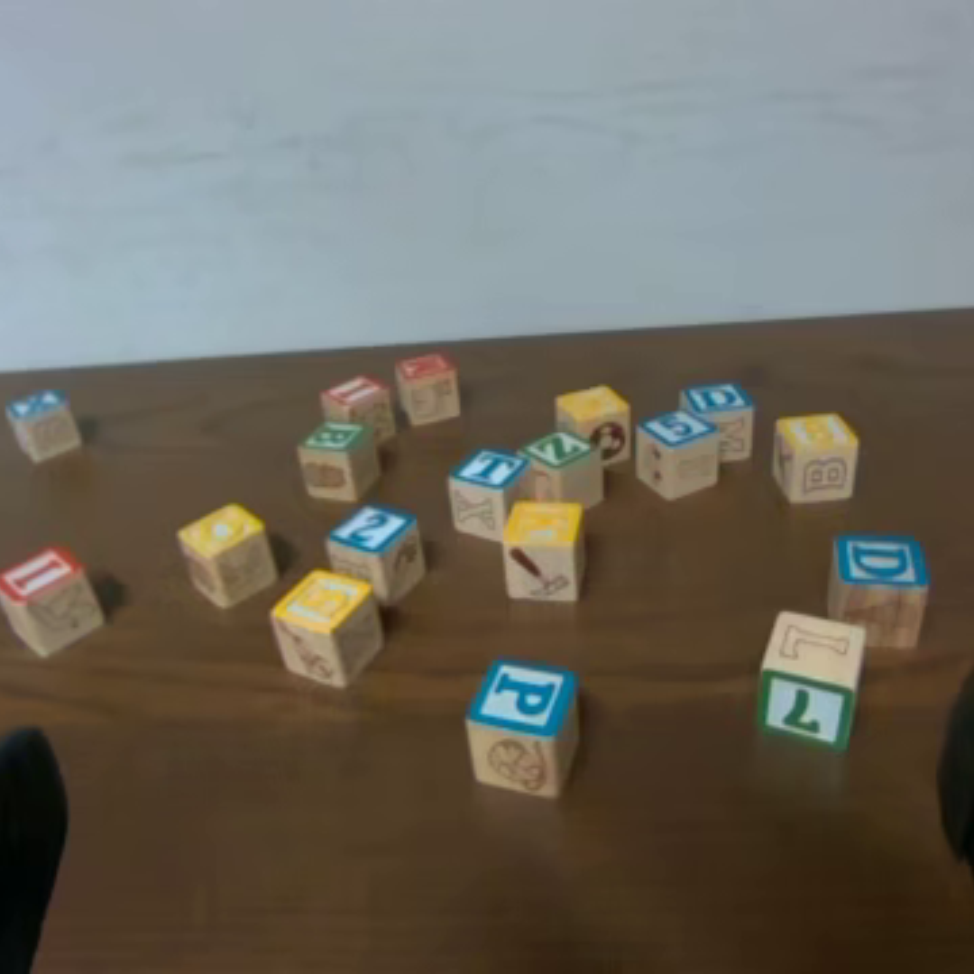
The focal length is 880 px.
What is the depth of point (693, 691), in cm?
32.5
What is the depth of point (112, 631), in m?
0.386
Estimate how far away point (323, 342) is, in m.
0.634
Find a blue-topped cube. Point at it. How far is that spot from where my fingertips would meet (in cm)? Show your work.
Where the fingertips would meet: at (492, 805), depth ≈ 9.5 cm
Blue-topped cube: at (523, 729), depth ≈ 27.8 cm
Ahead = object depth − fingertip depth = 27.8 − 9.5 = 18.3 cm
Right of the fingertips ≈ 0.9 cm
Down from the fingertips ≈ 4.3 cm
Straight-line distance = √(ahead² + right² + down²) = √(18.3² + 0.9² + 4.3²) = 18.8 cm
